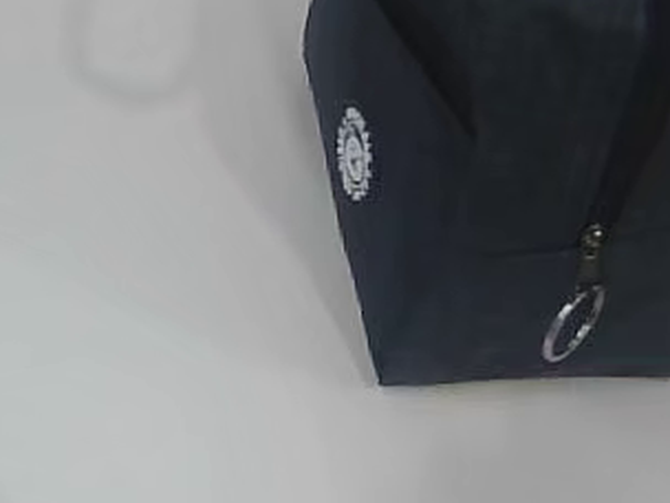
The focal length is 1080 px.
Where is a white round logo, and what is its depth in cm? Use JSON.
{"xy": [351, 144], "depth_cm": 40.3}
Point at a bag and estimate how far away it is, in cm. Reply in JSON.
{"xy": [563, 45], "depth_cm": 29.6}
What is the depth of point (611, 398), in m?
0.41
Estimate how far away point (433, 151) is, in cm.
34.1
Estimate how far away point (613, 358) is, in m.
0.40
